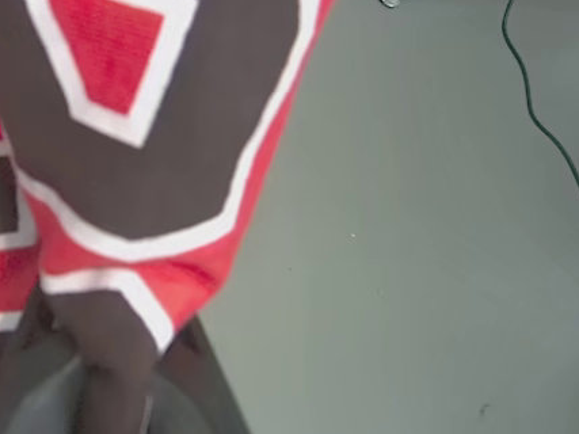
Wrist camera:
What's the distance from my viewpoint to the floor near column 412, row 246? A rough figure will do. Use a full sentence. The camera is separated from the floor near column 412, row 246 by 90 cm.
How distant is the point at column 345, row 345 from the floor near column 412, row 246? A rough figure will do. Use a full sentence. The estimated distance from the point at column 345, row 345 to the floor near column 412, row 246 is 17 cm.
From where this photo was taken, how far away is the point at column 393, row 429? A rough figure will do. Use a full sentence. From the viewpoint of this photo, the point at column 393, row 429 is 83 cm away.
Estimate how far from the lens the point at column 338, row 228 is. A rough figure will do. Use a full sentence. Looking through the camera, the point at column 338, row 228 is about 83 cm away.
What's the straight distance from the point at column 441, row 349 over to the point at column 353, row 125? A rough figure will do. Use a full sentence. The direct distance between the point at column 441, row 349 and the point at column 353, row 125 works out to 29 cm.
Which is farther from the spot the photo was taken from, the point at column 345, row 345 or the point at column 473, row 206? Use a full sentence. Of the pair the point at column 345, row 345 and the point at column 473, row 206, the one farther out is the point at column 473, row 206.
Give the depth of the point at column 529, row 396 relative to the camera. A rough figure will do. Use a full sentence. In camera coordinates, the point at column 529, row 396 has a depth of 98 cm.
